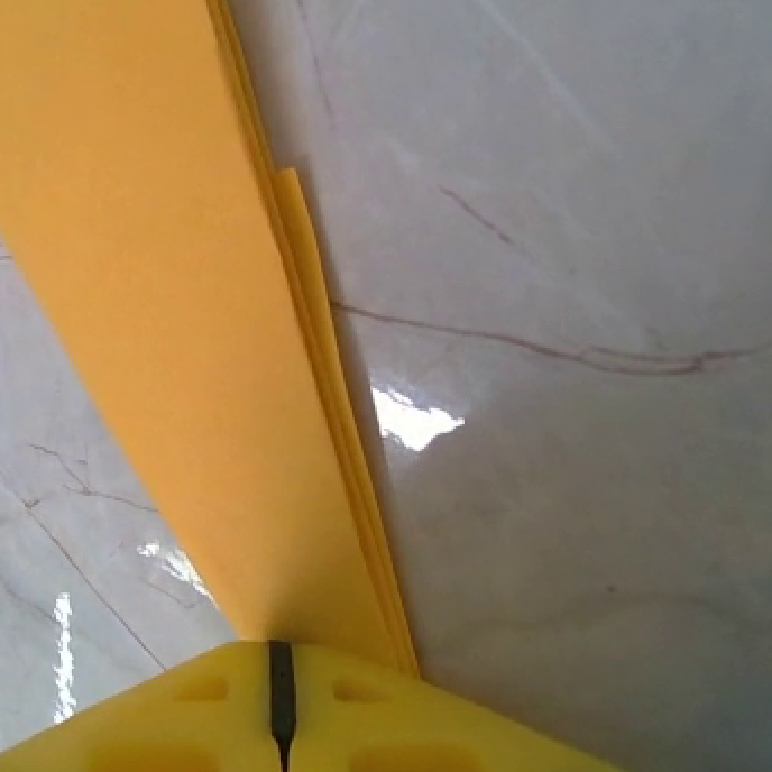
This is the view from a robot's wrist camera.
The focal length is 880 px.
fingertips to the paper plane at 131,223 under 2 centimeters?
no
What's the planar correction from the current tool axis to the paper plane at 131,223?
1.5 centimeters to the left; 4.7 centimeters up
